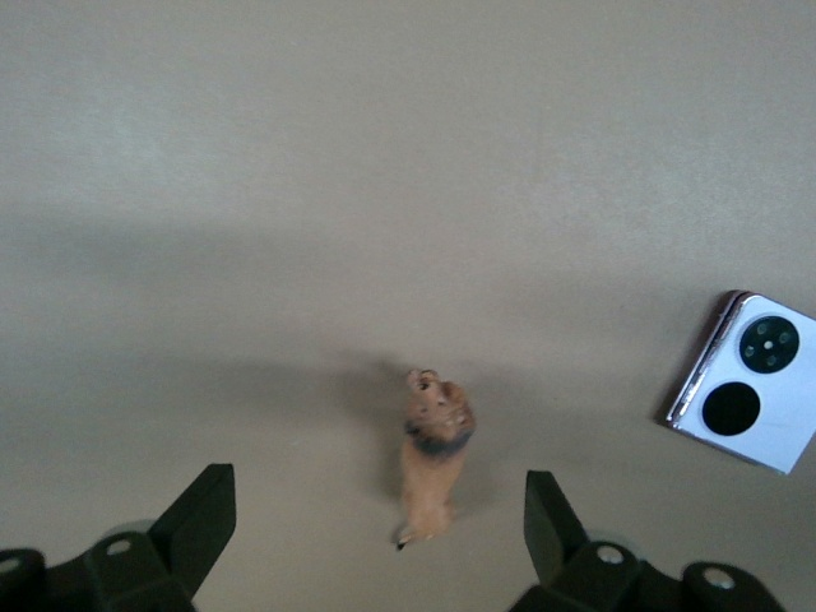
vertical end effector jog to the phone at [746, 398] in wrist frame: Up by 0.6 centimetres
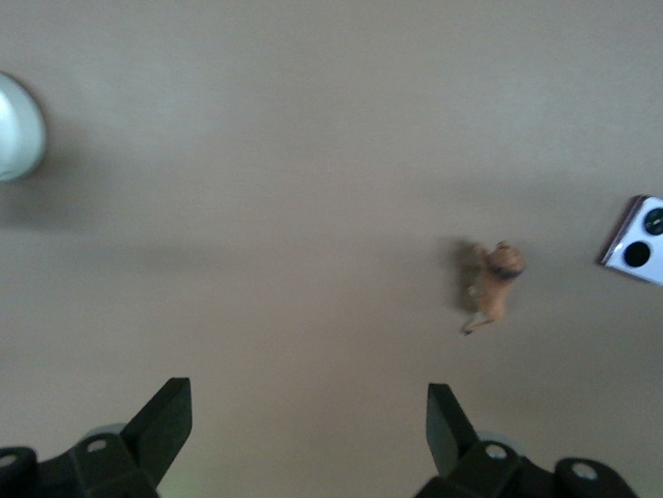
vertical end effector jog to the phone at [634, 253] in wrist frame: Up by 3.7 centimetres
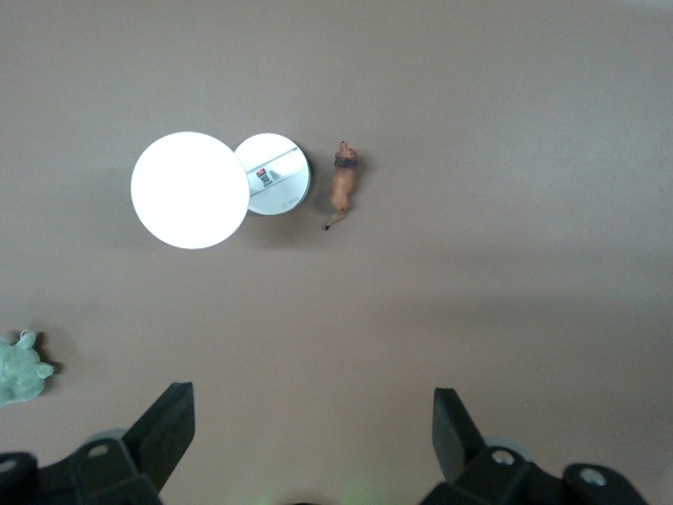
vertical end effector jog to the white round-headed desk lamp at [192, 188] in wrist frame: Up by 10.9 centimetres
